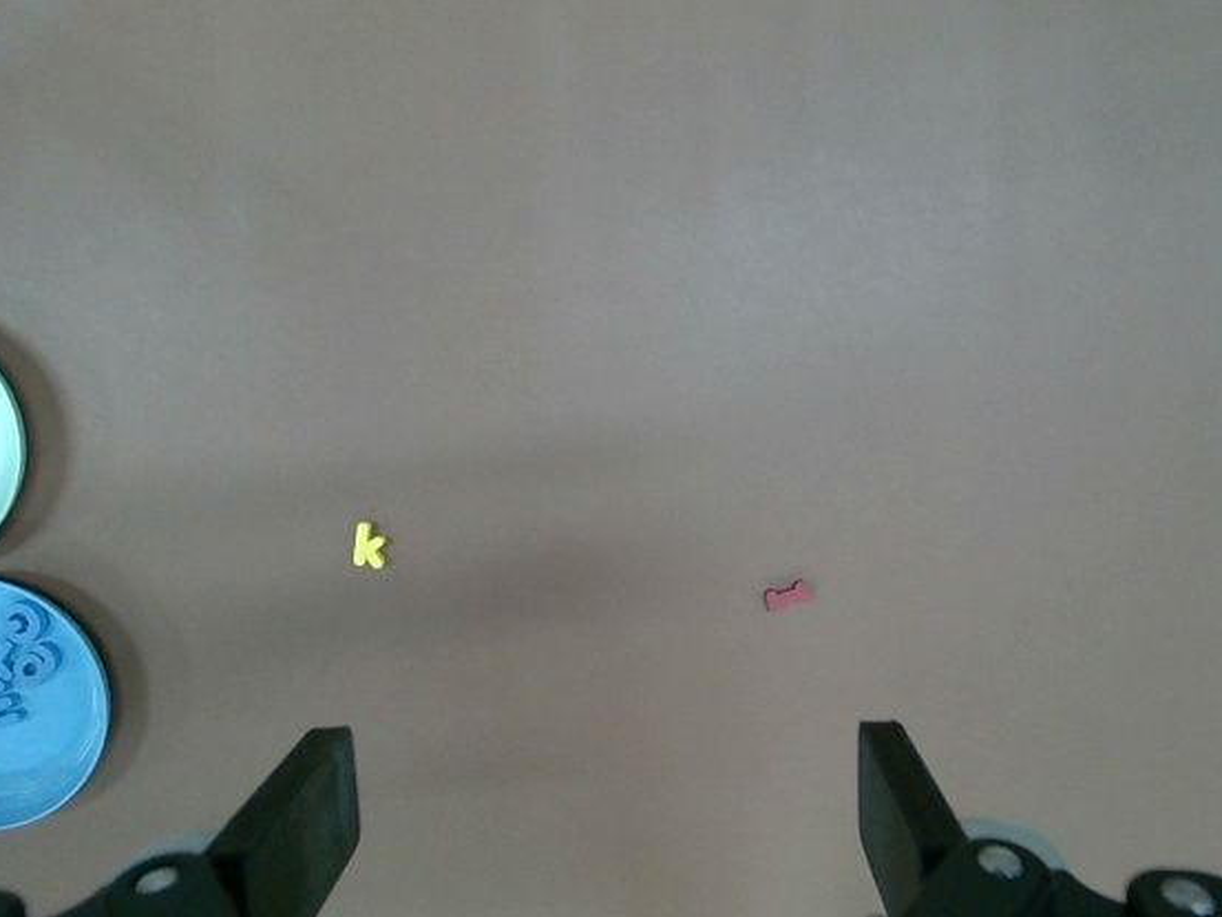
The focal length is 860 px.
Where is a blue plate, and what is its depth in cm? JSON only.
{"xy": [29, 675], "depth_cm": 65.8}
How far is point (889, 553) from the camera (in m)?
0.645
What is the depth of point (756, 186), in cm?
61.8
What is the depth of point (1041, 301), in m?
0.625
